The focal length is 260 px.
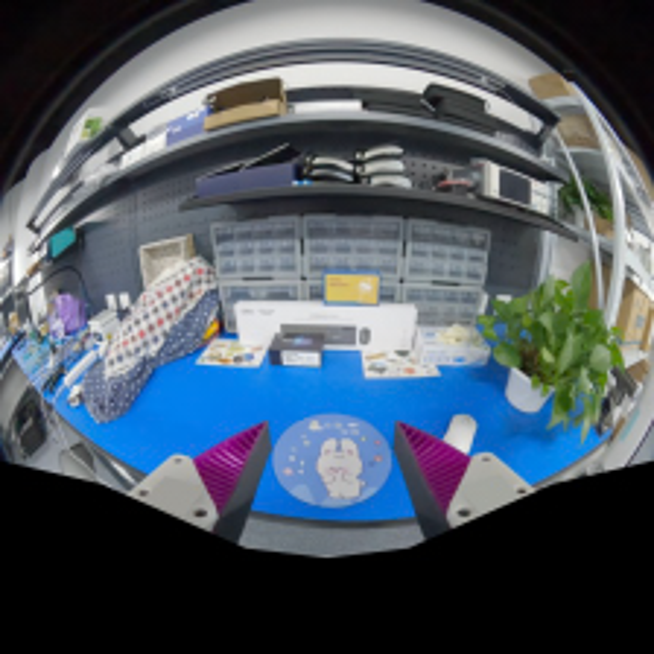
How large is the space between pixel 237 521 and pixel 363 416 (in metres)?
0.47

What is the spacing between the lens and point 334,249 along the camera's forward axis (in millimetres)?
696

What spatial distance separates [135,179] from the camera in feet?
2.44

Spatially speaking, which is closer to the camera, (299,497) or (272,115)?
(299,497)

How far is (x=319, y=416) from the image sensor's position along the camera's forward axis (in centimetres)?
51.0

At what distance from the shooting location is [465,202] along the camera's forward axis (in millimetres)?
471

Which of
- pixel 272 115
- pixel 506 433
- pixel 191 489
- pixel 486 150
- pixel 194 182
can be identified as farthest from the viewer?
pixel 194 182

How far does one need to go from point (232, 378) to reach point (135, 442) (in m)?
0.32

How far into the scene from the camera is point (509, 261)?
792mm

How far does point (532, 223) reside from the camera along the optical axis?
1.520 ft

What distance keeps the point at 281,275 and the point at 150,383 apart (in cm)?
50.9

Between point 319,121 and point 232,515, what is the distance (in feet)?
2.53

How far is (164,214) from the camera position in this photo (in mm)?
825

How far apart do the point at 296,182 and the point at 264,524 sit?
4.314 feet

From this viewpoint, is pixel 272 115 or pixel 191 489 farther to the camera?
pixel 272 115

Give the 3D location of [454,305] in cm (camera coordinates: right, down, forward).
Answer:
(40.0, -6.7, 73.9)

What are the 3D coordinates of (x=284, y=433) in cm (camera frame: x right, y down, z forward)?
(-8.4, 20.9, 46.4)

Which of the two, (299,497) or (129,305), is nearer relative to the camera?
(299,497)

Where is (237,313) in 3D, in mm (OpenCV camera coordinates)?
(-270, -37, 738)

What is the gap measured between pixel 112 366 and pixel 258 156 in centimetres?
83.4

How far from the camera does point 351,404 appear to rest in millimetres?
547

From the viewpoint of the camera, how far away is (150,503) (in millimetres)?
54

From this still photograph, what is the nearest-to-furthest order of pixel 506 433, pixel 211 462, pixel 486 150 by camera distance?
pixel 211 462, pixel 506 433, pixel 486 150
